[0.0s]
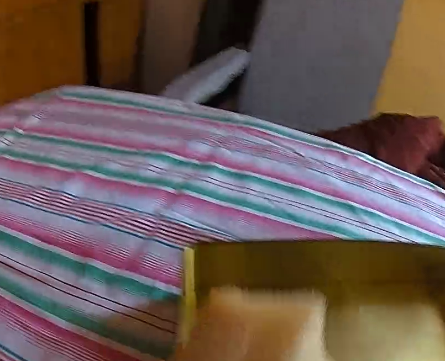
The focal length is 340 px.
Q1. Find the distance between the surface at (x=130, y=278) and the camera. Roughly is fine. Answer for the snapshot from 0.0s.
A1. 0.27 m

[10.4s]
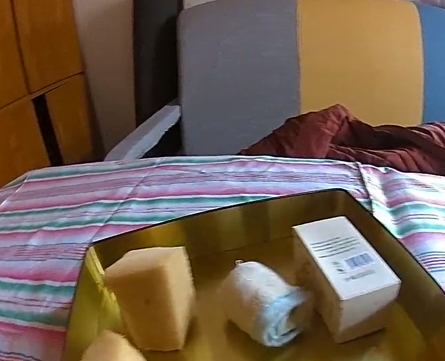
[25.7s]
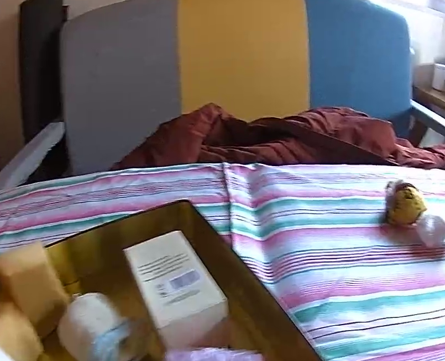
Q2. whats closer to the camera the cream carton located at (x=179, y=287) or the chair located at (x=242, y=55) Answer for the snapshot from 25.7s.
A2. the cream carton

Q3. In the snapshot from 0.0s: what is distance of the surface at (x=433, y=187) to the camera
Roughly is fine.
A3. 0.44 m

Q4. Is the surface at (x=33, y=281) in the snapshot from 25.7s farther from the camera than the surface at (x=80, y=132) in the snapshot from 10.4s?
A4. no

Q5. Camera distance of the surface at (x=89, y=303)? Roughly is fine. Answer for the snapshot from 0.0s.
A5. 0.25 m

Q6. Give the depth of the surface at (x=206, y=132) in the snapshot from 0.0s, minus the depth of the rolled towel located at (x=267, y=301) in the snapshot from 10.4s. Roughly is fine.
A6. 0.24 m

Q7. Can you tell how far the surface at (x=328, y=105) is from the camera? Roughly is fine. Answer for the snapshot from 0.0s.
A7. 0.92 m

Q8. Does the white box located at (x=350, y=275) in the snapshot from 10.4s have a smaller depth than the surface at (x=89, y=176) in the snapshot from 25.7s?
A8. yes

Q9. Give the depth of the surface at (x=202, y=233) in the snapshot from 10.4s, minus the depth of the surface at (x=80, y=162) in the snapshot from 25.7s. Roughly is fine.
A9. -0.69 m

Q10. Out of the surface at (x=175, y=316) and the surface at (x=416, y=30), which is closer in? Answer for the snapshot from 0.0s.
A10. the surface at (x=175, y=316)

